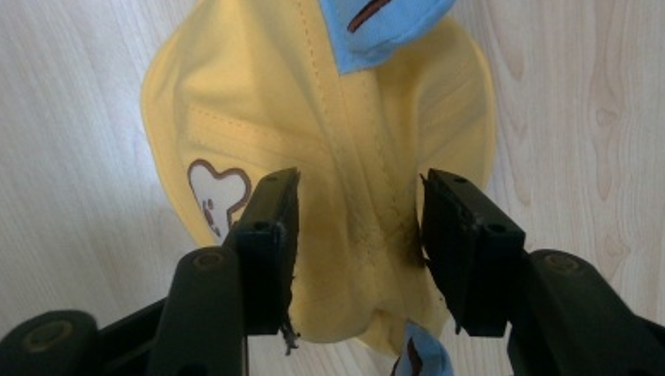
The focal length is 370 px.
[INFO] the point at <564, 215> depth: 0.263 metres
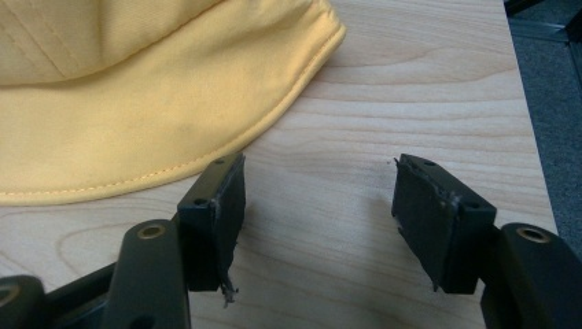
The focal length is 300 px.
[INFO] the wooden table @ <424, 96> depth: 0.136 metres
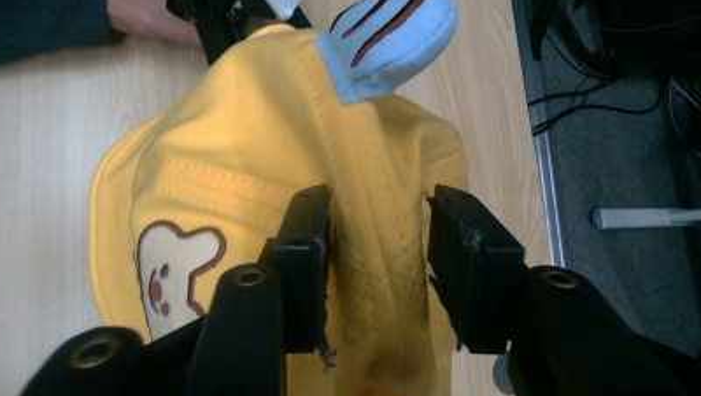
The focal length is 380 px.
[INFO] the yellow hat @ <237, 158> depth: 0.121 metres
